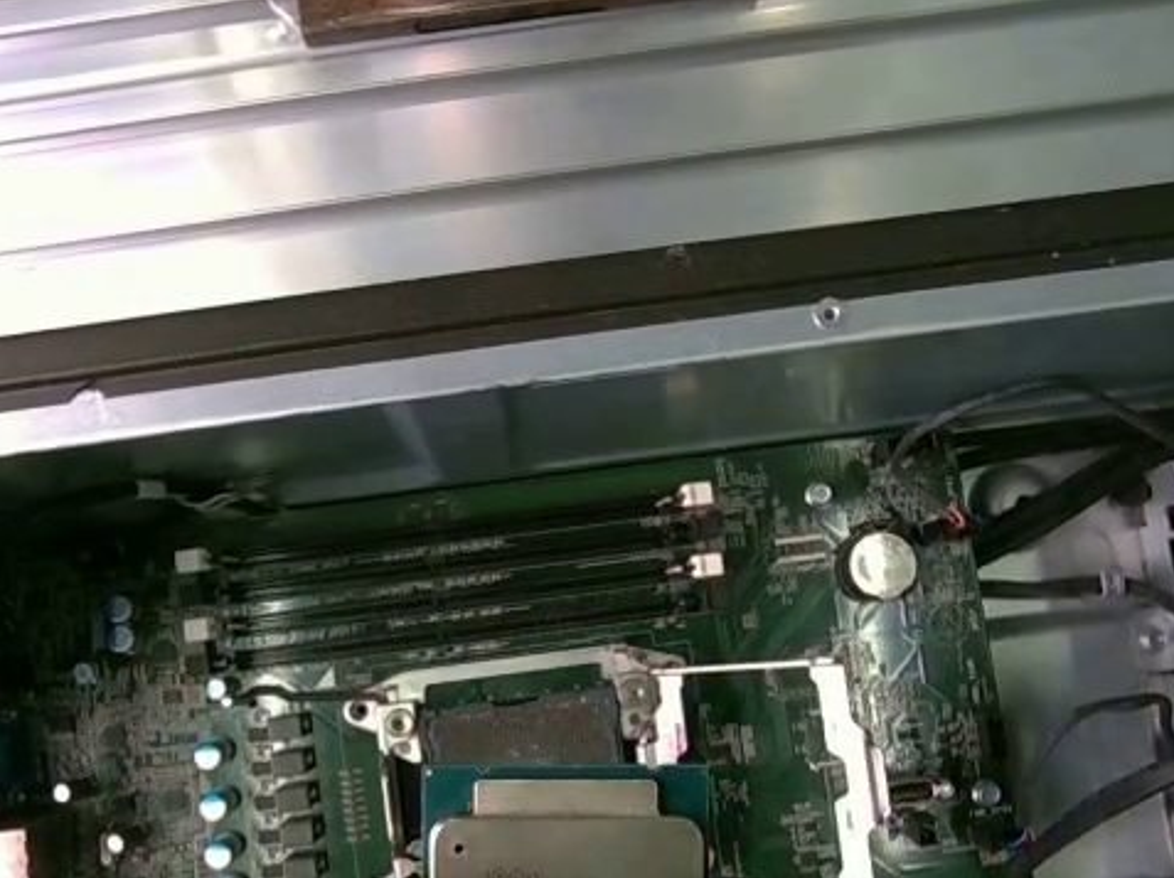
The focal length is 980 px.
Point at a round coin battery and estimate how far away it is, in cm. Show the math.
Location: (877, 564)
Edge pixels: (838, 565), (919, 565)
Size in pixels = 919 - 838 = 81 px
True size ≈ 2.4 cm
Depth = focal length * true size / size in pixels = 980 * 2.4 / 81 = 29.0 cm
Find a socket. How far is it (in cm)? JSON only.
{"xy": [523, 729], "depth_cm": 28.8}
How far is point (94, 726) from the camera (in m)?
0.294
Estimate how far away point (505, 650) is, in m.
0.293
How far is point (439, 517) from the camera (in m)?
0.297
